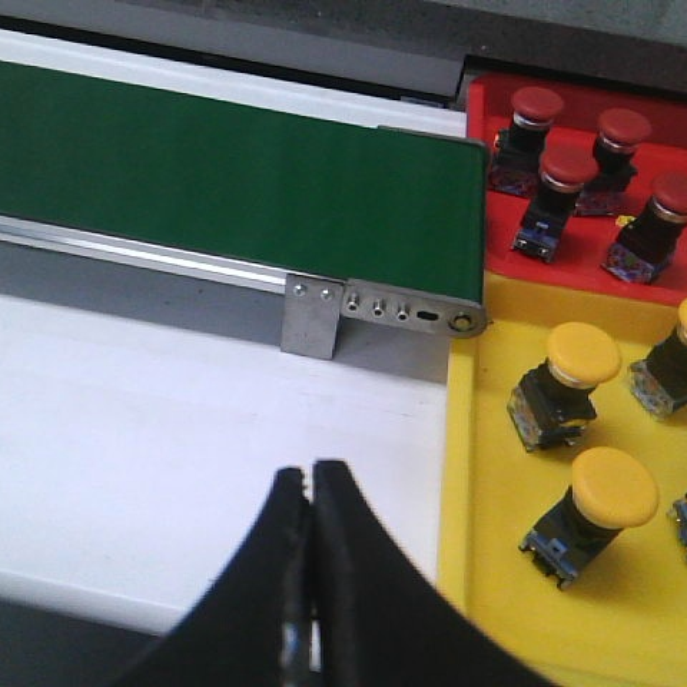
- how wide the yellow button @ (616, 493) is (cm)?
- Around 3.6 cm
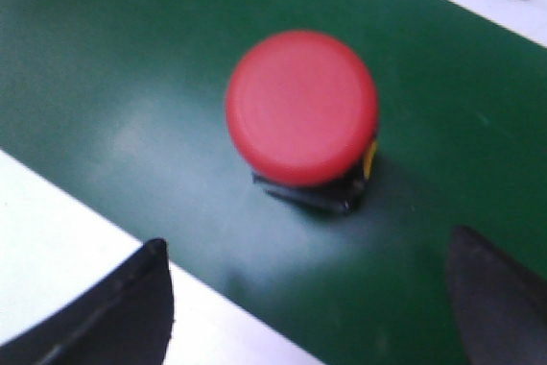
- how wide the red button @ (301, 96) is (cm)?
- Around 3.4 cm
